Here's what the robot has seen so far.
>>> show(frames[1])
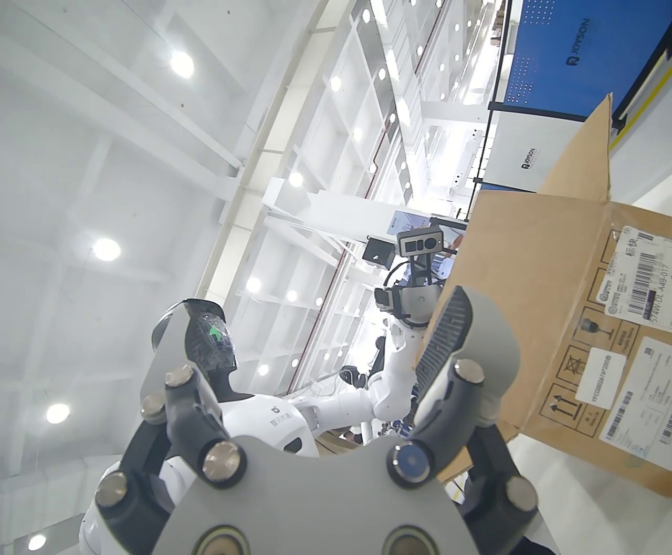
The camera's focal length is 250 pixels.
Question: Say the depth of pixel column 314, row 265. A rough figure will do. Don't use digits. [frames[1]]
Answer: two hundred forty-six inches

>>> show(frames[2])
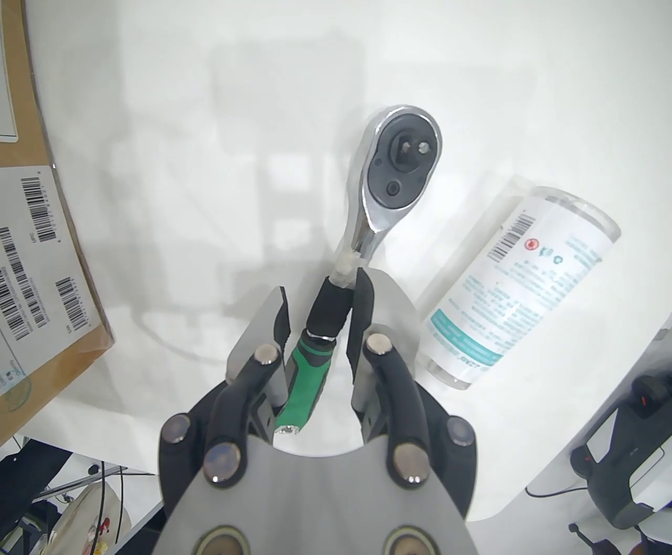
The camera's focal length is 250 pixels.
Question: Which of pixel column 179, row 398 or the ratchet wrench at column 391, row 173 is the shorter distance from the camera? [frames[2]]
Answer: the ratchet wrench at column 391, row 173

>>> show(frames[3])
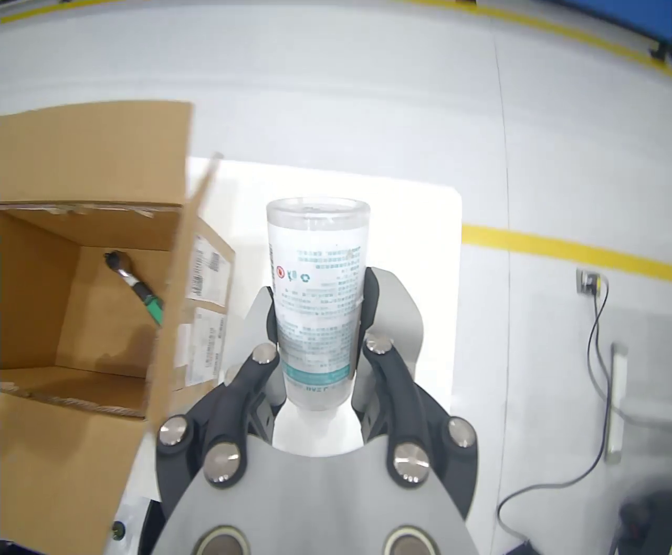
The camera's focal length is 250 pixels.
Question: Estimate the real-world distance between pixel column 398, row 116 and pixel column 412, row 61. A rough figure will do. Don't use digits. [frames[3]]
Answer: seventeen inches

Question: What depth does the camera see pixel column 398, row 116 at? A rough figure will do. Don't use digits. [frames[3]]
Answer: fifty inches

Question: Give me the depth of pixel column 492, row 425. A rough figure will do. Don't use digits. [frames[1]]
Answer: three inches

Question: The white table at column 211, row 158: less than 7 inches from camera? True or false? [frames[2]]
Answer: true

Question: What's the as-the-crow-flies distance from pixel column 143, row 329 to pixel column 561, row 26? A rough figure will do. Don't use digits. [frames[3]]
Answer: one hundred eleven inches

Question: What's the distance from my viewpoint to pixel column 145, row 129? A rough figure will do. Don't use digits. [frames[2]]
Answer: five inches

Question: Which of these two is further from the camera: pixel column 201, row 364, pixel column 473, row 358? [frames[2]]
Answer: pixel column 201, row 364

